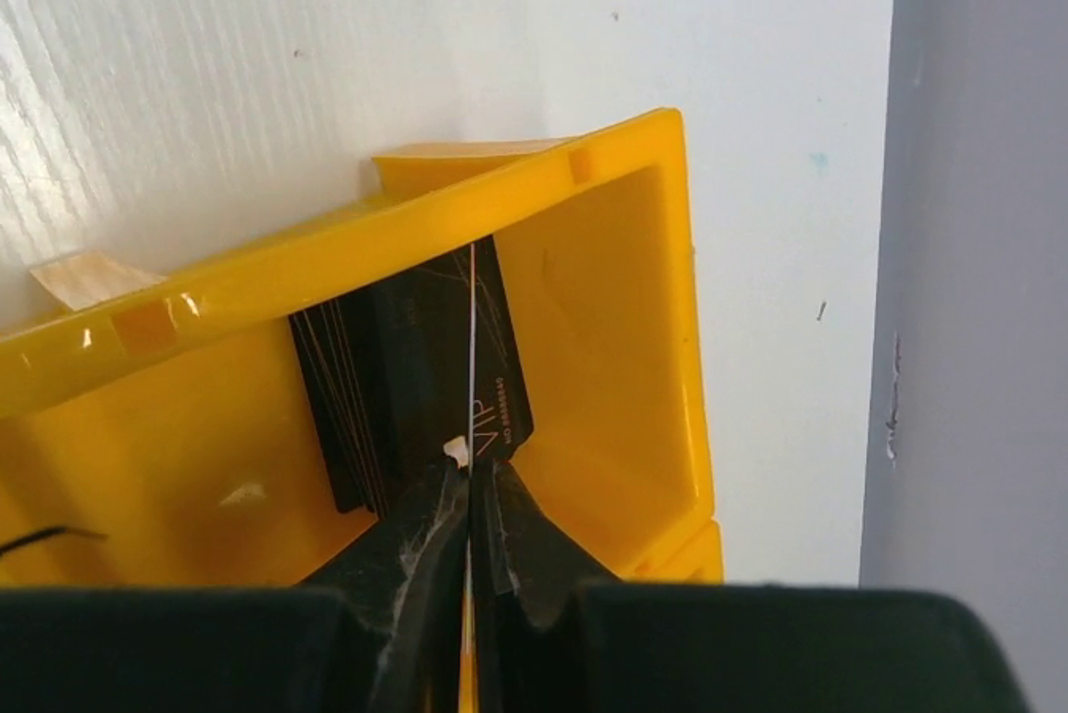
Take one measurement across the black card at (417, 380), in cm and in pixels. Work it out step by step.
Physical size ≈ 6.9 cm
Edge pixels: (311, 408), (517, 355)
Size in the image = √((517 − 311)² + (408 − 355)²) = 213 px
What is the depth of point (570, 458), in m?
0.23
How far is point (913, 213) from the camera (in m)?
0.43
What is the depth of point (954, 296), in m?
0.44
